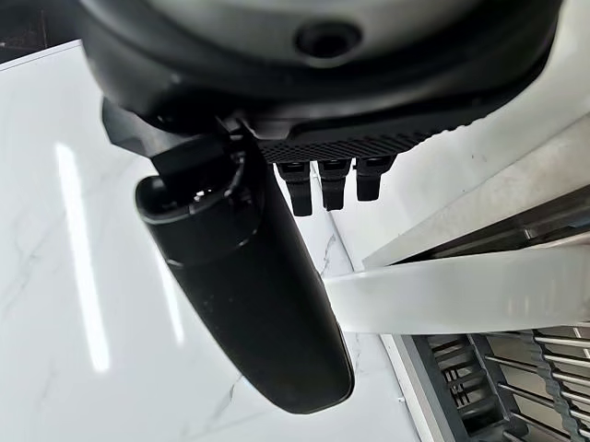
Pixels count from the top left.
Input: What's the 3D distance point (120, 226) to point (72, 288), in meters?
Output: Approx. 0.137 meters.
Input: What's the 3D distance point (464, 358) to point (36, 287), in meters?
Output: Approx. 0.692 meters.
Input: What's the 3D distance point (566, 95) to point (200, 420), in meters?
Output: Approx. 0.587 meters.
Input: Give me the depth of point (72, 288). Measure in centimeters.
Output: Approx. 51.1 centimeters.
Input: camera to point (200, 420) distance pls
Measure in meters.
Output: Approx. 0.473 meters.
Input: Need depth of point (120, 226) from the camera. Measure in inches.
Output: Approx. 21.4 inches.
